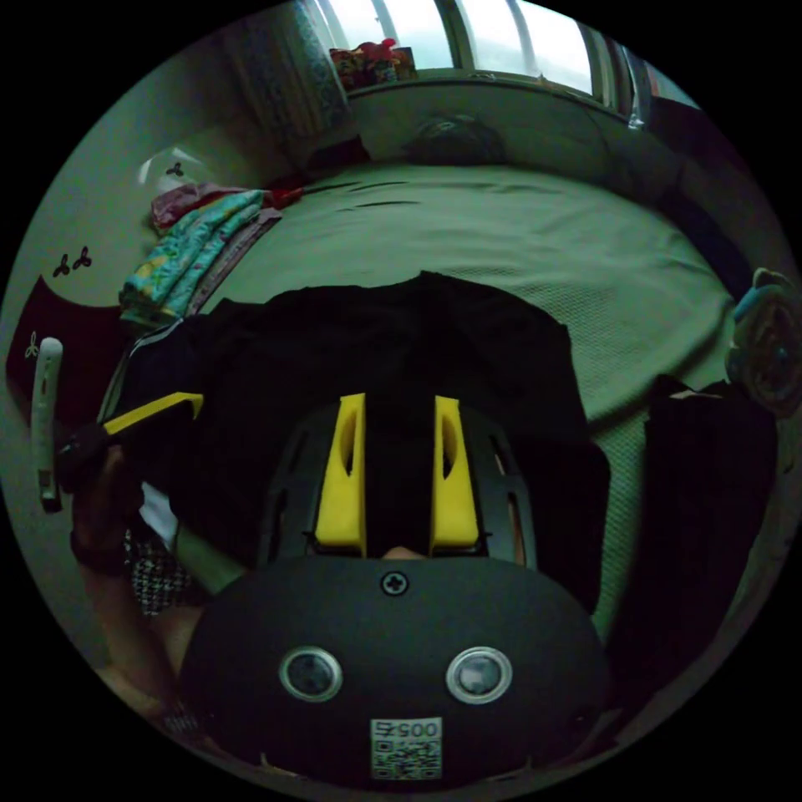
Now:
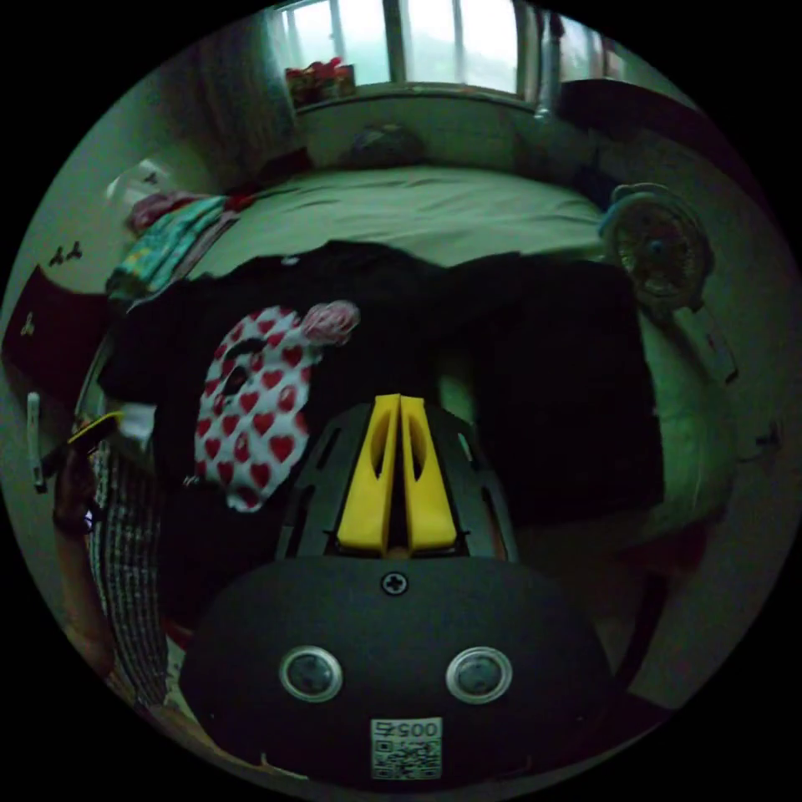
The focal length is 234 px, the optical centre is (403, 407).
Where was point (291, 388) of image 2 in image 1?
hidden
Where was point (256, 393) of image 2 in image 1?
hidden
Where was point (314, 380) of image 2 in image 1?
hidden
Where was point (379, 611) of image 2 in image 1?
on the gripper
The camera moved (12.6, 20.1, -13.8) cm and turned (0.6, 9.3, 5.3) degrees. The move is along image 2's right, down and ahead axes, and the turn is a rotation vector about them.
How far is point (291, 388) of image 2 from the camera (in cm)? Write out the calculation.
Match in image 1: hidden, so can't triangulate
Depth ≈ 32.9 cm
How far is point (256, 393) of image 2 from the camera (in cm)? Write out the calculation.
Match in image 1: hidden, so can't triangulate
Depth ≈ 32.9 cm
